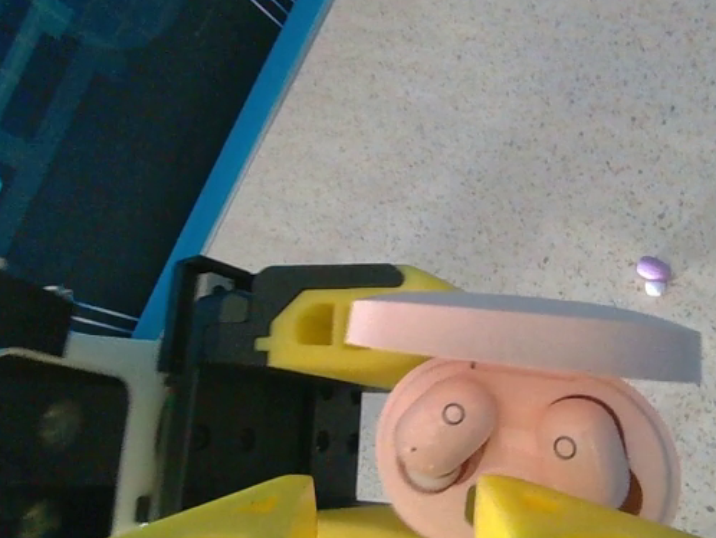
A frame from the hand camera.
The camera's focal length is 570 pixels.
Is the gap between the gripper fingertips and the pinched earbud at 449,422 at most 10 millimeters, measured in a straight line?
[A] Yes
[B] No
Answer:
B
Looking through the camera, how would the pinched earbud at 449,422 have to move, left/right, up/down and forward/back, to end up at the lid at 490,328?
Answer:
right: 4 millimeters; up: 19 millimeters; back: 22 millimeters
